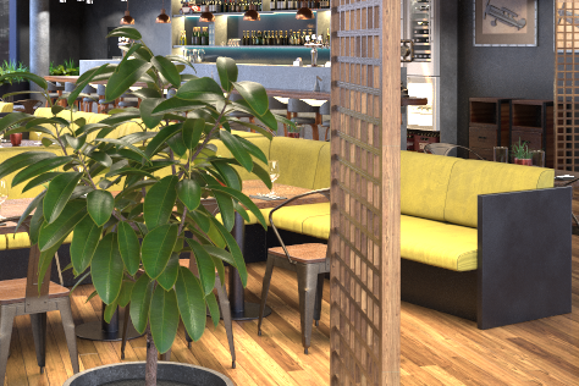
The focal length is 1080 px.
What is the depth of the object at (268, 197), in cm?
661.0
